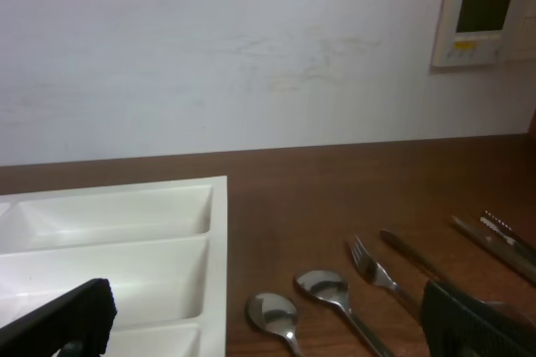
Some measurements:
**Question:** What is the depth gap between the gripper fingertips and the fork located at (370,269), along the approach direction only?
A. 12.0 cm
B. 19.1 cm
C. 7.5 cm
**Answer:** B. 19.1 cm

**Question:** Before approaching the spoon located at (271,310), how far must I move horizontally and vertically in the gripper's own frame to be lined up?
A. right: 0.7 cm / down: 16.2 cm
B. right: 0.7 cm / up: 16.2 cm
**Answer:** A. right: 0.7 cm / down: 16.2 cm

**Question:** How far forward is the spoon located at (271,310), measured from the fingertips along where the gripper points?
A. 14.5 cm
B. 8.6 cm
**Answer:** A. 14.5 cm

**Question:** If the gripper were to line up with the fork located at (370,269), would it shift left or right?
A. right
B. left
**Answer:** A. right

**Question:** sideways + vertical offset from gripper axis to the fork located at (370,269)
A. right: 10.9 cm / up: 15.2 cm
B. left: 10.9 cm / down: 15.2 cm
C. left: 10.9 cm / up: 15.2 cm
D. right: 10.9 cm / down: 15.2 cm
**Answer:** D. right: 10.9 cm / down: 15.2 cm

